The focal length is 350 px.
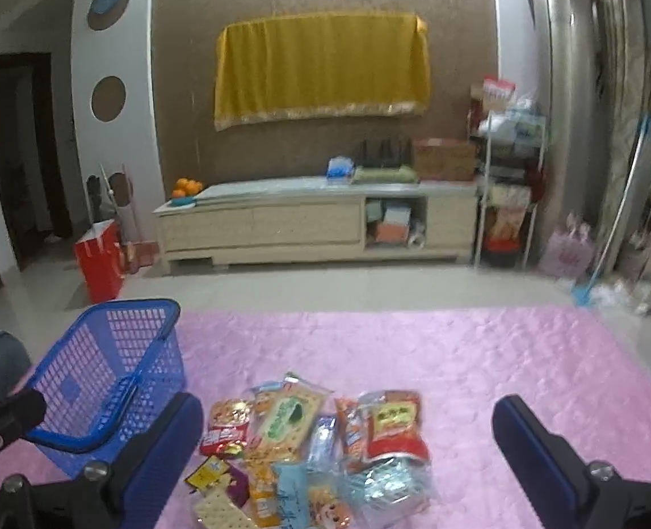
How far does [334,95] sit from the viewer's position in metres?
1.695

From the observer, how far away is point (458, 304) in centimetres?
140.8

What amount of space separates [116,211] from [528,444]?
237.9 centimetres

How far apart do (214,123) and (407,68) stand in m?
1.080

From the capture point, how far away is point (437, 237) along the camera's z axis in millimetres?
1713

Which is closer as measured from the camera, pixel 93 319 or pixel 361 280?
pixel 93 319

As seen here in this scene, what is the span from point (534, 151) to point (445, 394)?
1.559 meters

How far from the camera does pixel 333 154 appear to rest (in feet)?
6.243

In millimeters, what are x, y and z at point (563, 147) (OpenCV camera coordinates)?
(1188, -629, 1389)

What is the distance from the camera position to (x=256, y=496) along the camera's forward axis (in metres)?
0.292

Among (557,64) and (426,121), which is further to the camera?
(426,121)

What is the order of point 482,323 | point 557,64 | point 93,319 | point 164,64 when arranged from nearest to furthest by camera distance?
point 93,319
point 482,323
point 557,64
point 164,64

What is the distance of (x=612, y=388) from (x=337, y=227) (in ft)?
4.747

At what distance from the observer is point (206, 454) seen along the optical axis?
13.81 inches

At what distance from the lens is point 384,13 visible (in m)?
1.483

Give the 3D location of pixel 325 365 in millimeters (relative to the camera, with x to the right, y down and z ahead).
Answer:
(-1, 148, 496)

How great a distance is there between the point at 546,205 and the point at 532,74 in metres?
0.814

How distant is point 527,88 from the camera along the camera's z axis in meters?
1.581

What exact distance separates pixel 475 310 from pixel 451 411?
256 mm

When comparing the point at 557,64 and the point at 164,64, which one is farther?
the point at 164,64

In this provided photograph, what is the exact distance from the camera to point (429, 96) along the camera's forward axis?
166.9 centimetres

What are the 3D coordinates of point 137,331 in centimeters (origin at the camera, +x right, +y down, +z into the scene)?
(-28.4, 9.3, 45.9)

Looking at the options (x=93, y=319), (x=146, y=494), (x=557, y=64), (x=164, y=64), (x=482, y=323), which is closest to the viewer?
(x=146, y=494)
